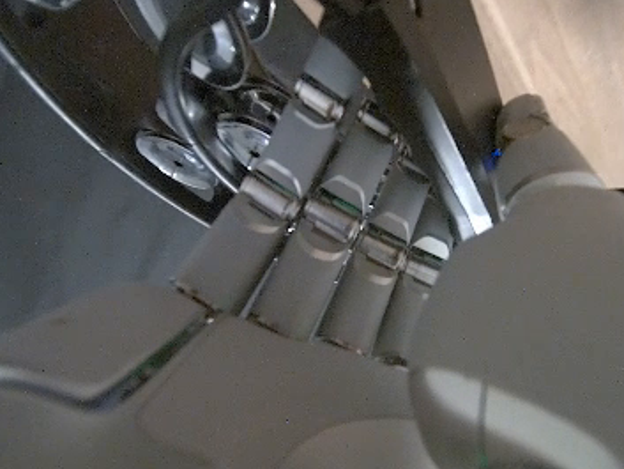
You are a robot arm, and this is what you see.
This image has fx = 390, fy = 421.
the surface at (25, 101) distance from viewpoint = 479 millimetres.
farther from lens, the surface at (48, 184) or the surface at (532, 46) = The surface at (48, 184).
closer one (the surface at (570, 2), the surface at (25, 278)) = The surface at (570, 2).
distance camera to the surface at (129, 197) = 550 millimetres.
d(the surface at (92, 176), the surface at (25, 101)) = 89 millimetres.
